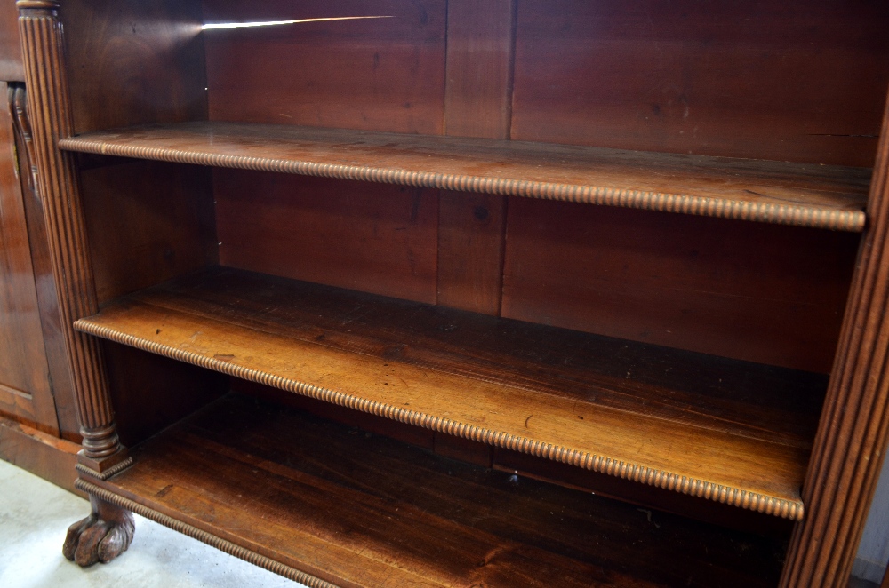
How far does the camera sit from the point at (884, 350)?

102.7 centimetres

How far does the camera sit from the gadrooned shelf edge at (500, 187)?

116.0 centimetres

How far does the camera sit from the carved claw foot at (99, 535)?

160.7 centimetres

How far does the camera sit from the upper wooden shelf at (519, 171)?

120.2 centimetres

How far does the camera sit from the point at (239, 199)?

170.8 centimetres

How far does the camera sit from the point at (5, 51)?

156.7 centimetres

